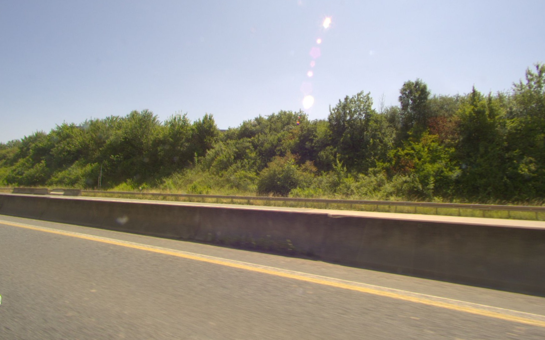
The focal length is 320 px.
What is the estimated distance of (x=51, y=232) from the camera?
28.6 feet

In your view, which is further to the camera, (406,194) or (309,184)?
(309,184)

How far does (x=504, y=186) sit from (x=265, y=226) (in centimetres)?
2355

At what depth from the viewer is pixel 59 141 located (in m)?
70.2

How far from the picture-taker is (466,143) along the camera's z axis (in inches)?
1025

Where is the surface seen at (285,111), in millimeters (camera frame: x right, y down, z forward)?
(1918, -7934, 44995)

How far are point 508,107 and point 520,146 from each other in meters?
6.20

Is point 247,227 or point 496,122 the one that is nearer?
point 247,227

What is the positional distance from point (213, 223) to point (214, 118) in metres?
44.4

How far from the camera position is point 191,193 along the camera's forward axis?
34.1m

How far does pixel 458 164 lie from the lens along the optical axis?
2521cm

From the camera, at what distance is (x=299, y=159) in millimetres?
34693

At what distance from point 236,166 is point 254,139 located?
15.7 ft

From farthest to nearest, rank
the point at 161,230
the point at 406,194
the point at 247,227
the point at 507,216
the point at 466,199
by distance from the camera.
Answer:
the point at 406,194 > the point at 466,199 > the point at 507,216 > the point at 161,230 > the point at 247,227

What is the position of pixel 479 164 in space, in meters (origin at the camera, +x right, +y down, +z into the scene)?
(16.46, -0.45, 24.69)

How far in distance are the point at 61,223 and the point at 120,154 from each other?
4854cm

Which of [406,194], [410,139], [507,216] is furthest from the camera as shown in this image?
[410,139]

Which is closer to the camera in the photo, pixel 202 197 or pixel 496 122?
pixel 496 122

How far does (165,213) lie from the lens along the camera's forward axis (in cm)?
848

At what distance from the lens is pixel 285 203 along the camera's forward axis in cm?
2752

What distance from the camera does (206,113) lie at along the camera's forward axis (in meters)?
49.6

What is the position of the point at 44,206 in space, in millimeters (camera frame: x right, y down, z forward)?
(-8611, 1340, 12199)

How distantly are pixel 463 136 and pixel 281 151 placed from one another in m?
19.1
